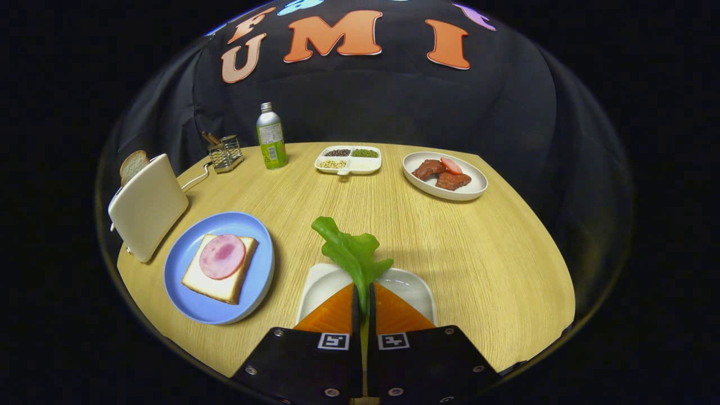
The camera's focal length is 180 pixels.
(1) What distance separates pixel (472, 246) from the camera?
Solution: I'd say 23.6 centimetres.
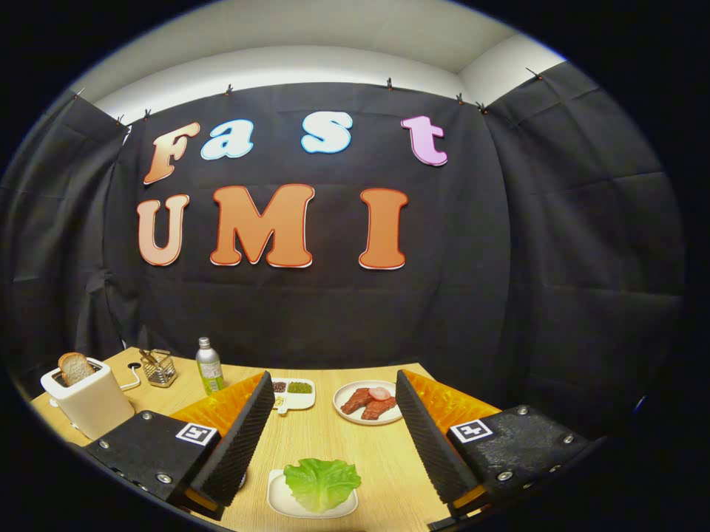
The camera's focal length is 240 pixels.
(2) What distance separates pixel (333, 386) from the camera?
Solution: I'd say 59.8 centimetres.
